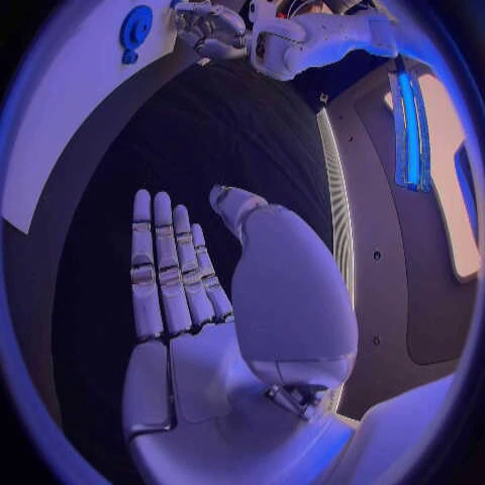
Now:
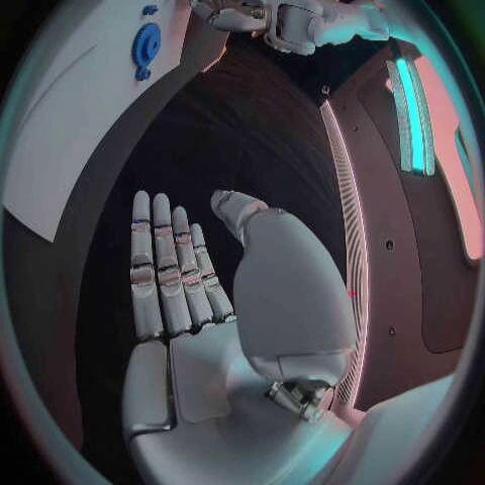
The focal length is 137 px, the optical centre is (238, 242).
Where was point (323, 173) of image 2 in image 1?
[315, 180]
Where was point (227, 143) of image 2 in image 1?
[220, 140]
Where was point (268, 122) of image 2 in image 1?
[263, 123]
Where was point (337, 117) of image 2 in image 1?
[333, 126]
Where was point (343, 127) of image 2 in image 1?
[338, 137]
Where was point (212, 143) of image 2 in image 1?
[204, 138]
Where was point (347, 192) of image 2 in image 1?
[337, 201]
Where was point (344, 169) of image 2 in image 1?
[336, 178]
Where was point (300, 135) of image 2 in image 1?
[295, 140]
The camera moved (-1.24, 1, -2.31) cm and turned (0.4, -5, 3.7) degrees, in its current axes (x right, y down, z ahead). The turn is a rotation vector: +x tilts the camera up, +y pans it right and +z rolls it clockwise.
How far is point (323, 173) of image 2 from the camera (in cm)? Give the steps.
Match in image 1: (315, 180)
Lens distortion: too large to triangulate
Depth ≈ 118.7 cm
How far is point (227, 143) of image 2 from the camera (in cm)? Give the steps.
Match in image 1: (220, 140)
Lens distortion: too large to triangulate
Depth ≈ 77.2 cm
